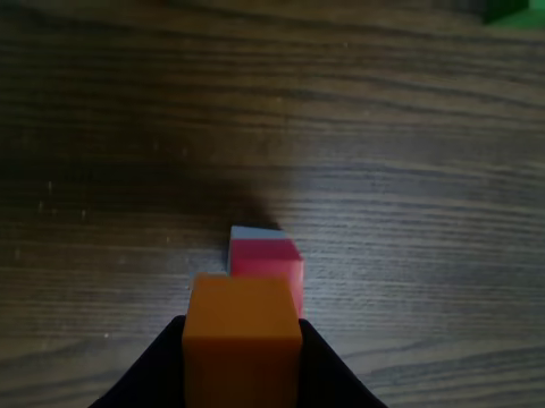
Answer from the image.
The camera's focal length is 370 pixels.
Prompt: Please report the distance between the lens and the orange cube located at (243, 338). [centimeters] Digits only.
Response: 7.6

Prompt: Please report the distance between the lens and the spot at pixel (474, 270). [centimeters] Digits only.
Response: 20.0

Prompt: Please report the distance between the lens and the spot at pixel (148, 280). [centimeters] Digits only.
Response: 17.7

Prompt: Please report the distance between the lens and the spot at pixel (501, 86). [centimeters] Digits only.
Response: 18.4

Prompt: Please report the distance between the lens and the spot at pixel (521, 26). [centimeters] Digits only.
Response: 17.8

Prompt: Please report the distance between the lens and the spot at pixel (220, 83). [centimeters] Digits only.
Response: 16.5

